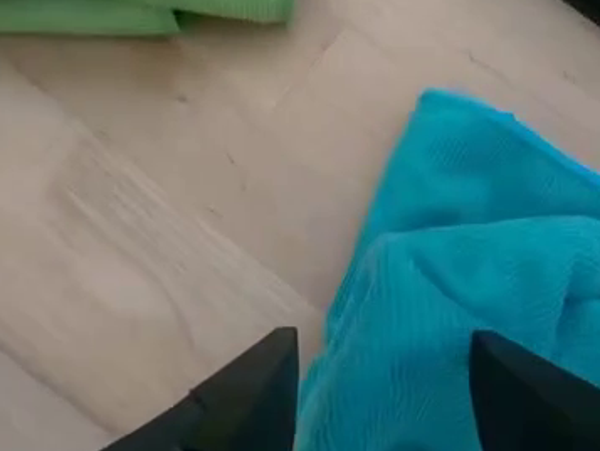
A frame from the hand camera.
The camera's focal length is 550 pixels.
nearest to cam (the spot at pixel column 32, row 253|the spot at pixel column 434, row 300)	The spot at pixel column 434, row 300
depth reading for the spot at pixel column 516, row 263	13.3 centimetres
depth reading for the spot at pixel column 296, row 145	21.0 centimetres
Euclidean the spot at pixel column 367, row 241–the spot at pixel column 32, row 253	12.2 centimetres
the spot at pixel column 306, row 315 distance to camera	19.7 centimetres
